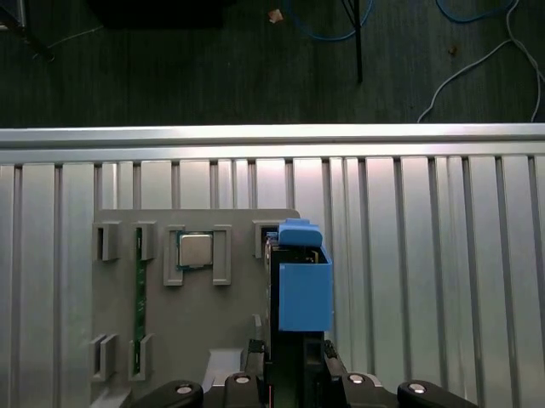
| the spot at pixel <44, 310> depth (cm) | 33.0 |
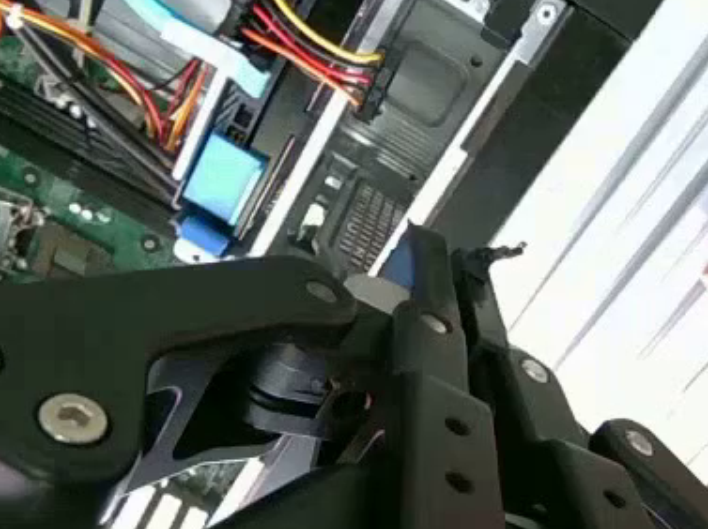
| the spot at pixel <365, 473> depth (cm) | 8.6 |
